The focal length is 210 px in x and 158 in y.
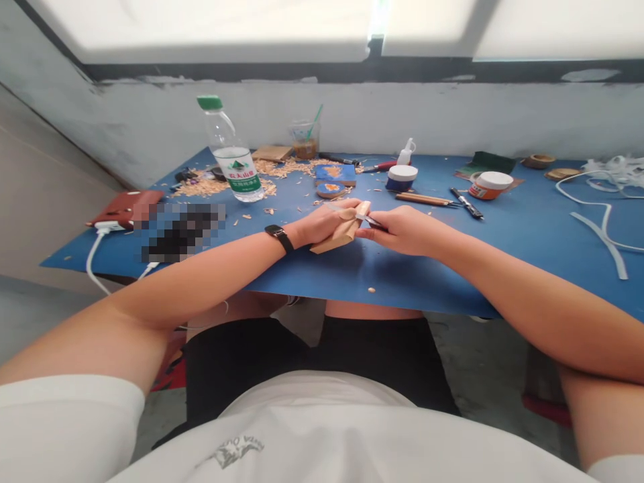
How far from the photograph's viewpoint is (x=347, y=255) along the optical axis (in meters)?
0.347

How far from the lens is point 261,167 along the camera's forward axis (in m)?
0.601

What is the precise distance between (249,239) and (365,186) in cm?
34.2

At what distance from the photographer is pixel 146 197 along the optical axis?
1.553 ft

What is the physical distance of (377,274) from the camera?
319 millimetres

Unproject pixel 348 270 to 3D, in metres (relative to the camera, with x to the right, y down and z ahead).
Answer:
(0.043, 0.061, 0.326)

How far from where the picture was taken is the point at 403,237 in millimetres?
264

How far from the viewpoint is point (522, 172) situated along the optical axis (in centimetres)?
54.6

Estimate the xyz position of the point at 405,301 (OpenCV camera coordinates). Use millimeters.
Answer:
(120, 114, 290)

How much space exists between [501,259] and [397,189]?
30.9 cm

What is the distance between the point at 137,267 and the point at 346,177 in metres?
0.477

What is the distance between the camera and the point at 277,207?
459 millimetres

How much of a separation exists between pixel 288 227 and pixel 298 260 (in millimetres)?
72

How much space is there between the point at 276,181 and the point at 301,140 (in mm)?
183

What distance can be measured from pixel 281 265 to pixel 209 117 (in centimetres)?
32.6

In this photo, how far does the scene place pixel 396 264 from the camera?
33.3 centimetres

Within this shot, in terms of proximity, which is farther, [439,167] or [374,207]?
[439,167]

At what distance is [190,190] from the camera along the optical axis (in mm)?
525

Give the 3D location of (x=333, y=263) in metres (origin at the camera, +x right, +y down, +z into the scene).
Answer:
(0.019, 0.047, 0.336)

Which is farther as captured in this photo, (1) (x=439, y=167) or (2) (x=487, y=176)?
(1) (x=439, y=167)
